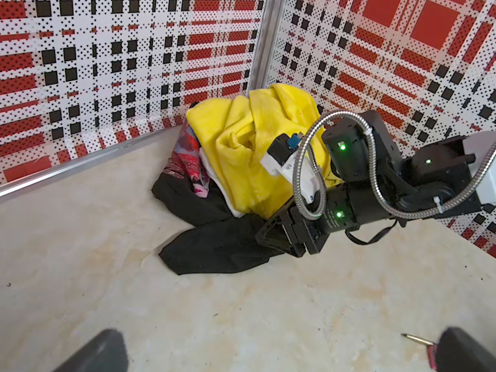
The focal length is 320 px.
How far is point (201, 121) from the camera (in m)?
0.572
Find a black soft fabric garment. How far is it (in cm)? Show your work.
Pixel: (214, 249)
Edges: (211, 223), (224, 272)
Size in pixels = √((224 - 211)² + (272 - 223)²) = 51 px
Actual size ≈ 7.4 cm
Distance = focal length · actual size / size in pixels = 320 · 7.4 / 51 = 46.4 cm
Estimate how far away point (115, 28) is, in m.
0.550
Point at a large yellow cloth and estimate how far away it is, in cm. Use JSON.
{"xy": [236, 126], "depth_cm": 56.6}
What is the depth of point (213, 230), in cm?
50.9
